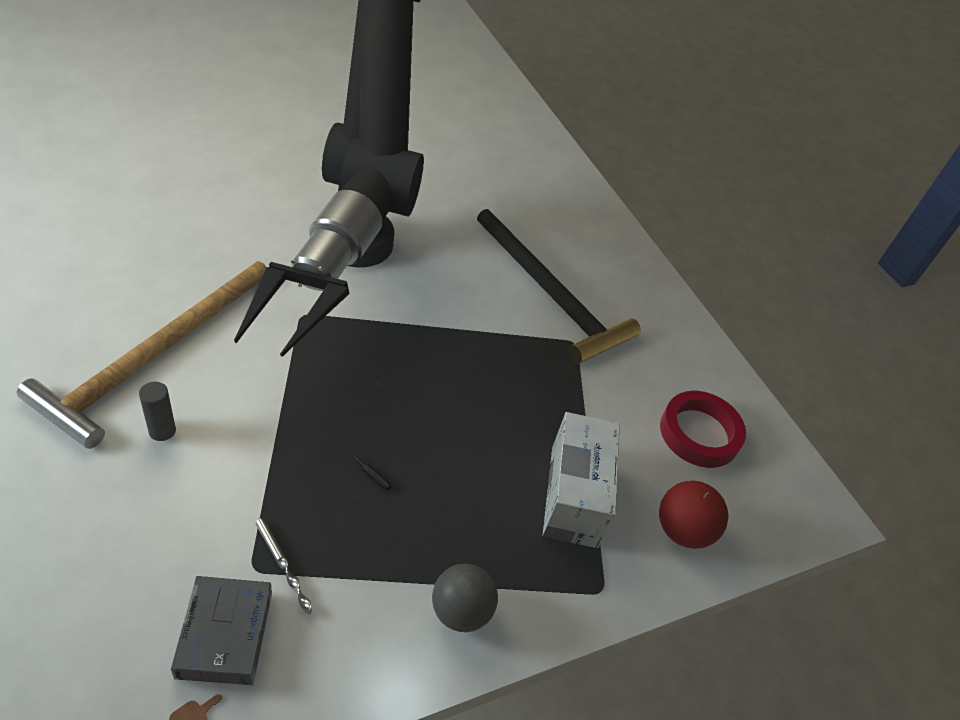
Which is nearer in depth, the box at (222, 631) or the point at (588, 129)?
Between the box at (222, 631) and the point at (588, 129), the one that comes first in depth is the box at (222, 631).
Next: the hammer at (562, 296) or the cylinder at (157, 411), which is closer to the camera?
From the camera's viewpoint, the closer of the hammer at (562, 296) and the cylinder at (157, 411) is the cylinder.
Compute the depth of the point at (354, 176) in camera coordinates. No need to be exact.
Seen from the camera, the point at (354, 176) lies at a depth of 975 mm.
Find the depth of the point at (423, 546). No need to be exact.
In camera coordinates, the point at (423, 546) has a depth of 890 mm.
Please tell me the depth of the point at (802, 84) as seen from the camera. No need to be exact.
The point at (802, 84) appears at a camera distance of 3667 mm.
How far off is the point at (641, 279) from whoever took this picture? No need to be exact.
From the look of it, the point at (641, 279) is 1242 mm from the camera.
Compared with the point at (289, 287), is the point at (210, 596) closer to the camera?
yes
If I drew a straight line from the cylinder at (157, 411) to the box at (222, 631), how long would it be? No need to be exact.
Going straight from the cylinder at (157, 411) to the box at (222, 631) covers 255 mm.
